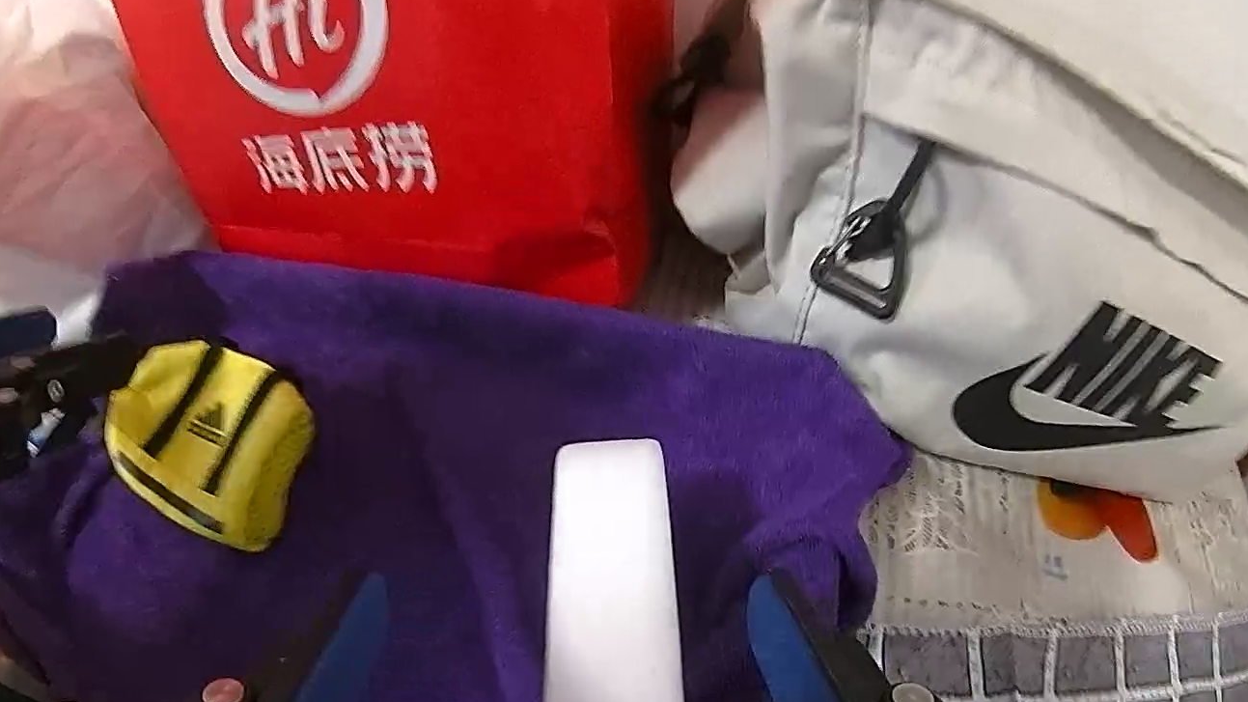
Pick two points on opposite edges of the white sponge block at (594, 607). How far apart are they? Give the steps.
Real size ≈ 3.1 cm
Edge pixels: (546, 610), (677, 603)
Size in pixels = √((677 − 546)² + (610 − 603)²) = 131 px
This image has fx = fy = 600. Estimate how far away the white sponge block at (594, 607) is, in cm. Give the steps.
Depth = focal length × real size ÷ size in pixels = 600 × 3.1 ÷ 131 = 14.2 cm
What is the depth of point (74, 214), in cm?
22.1
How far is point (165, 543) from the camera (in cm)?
20.2
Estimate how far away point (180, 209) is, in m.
0.273
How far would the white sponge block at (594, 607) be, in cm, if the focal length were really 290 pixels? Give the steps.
Depth = focal length × real size ÷ size in pixels = 290 × 3.1 ÷ 131 = 6.9 cm
